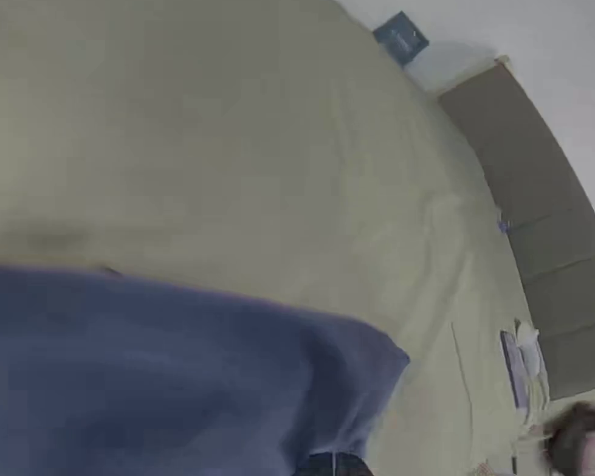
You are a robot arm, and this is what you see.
Question: I'd like the distance from the camera to the spot at (294, 61). A rough figure will do.
Answer: around 41 centimetres

Question: Depth estimate for the spot at (401, 303), please. A rough figure will do.
Answer: around 35 centimetres

Question: I need to know: is the spot at (387, 424) nearer the camera than the spot at (290, 56) is?
Answer: yes

Question: What distance is there between the spot at (225, 101) and the spot at (401, 303)? A rough figure will do.
Answer: around 26 centimetres

Question: Need depth of the spot at (421, 433) from the camera. A rough figure will do.
Answer: around 29 centimetres

Question: Estimate depth: the spot at (225, 101). A rough figure will do.
Answer: around 28 centimetres

Question: In this picture, how far from the camera is the spot at (223, 128)? A rough figure will do.
Answer: around 27 centimetres

